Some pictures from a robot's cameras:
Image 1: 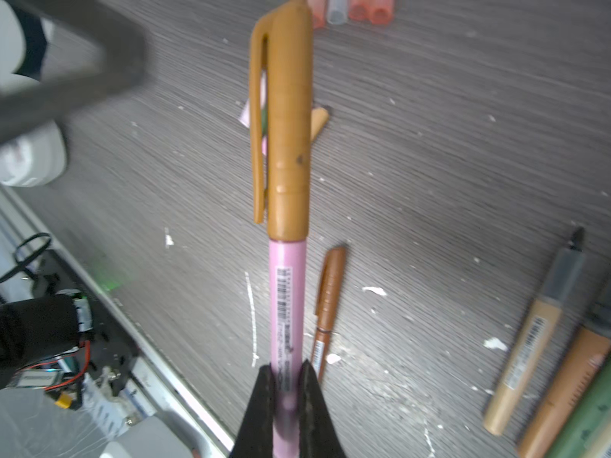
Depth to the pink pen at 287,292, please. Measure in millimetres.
78 mm
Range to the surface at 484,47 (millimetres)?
172 mm
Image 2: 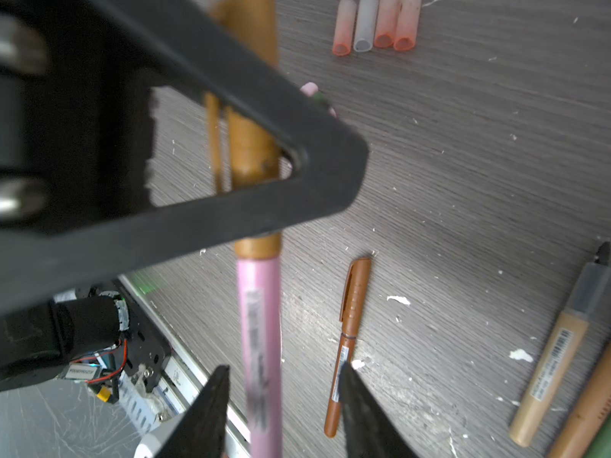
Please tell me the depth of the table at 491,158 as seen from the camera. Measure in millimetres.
184 mm
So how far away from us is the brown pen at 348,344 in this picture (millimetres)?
200 mm
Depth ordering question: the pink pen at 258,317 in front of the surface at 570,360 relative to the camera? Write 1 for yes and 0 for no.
1
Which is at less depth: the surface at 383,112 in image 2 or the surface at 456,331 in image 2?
The surface at 456,331 in image 2
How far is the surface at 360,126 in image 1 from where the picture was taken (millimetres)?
196 mm
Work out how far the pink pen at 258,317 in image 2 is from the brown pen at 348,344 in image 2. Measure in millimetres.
155 mm
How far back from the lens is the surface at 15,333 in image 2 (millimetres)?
207 mm
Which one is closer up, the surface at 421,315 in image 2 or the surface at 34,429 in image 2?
The surface at 421,315 in image 2
